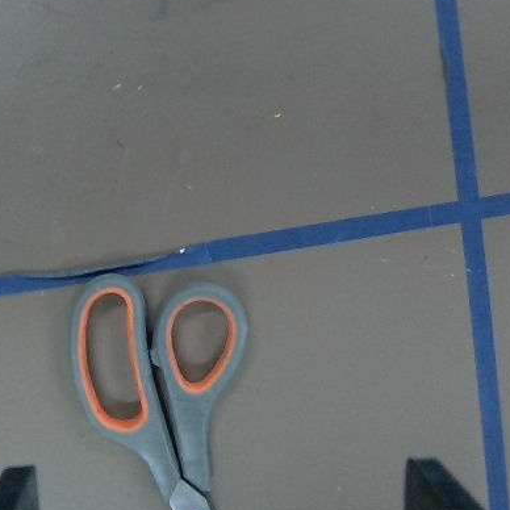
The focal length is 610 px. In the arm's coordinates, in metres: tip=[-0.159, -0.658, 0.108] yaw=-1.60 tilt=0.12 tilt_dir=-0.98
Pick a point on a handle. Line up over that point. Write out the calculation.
Handle: at (145, 434)
Going straight down, the gripper lands at: (179, 380)
Offset right in the picture ≈ -0.015 m
Offset up in the picture ≈ -0.023 m
Picture right, in the arm's axes = (cos(yaw), sin(yaw)) = (cos(-1.60), sin(-1.60)) = (-0.029, -1.000)
Picture up, in the arm's axes = (-sin(yaw), cos(yaw)) = (1.000, -0.029)
Move = offset right × picture right + offset up × picture up = -0.015 × (-0.029, -1.000) + (-0.023) × (1.000, -0.029) = (-0.023, 0.016) m
Goal = tip + move = (-0.159, -0.658) + (-0.023, 0.016) = (-0.182, -0.642) m
Distance to move = √((-0.023)² + 0.016²) = 0.028 m
Lined up to begin with (within 0.02 m)? 0.028 ≥ 0.02, so no
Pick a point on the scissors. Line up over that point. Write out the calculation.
Scissors: at (176, 412)
Going straight down, the gripper lands at: (179, 380)
Offset right in the picture ≈ -0.002 m
Offset up in the picture ≈ -0.014 m
Picture right, in the arm's axes = (cos(yaw), sin(yaw)) = (cos(-1.60), sin(-1.60)) = (-0.029, -1.000)
Picture up, in the arm's axes = (-sin(yaw), cos(yaw)) = (1.000, -0.029)
Move = offset right × picture right + offset up × picture up = -0.002 × (-0.029, -1.000) + (-0.014) × (1.000, -0.029) = (-0.014, 0.002) m
Goal = tip + move = (-0.159, -0.658) + (-0.014, 0.002) = (-0.173, -0.656) m
Distance to move = √((-0.014)² + 0.002²) = 0.014 m
Lined up to begin with (within 0.02 m)? 0.014 < 0.02, so yes
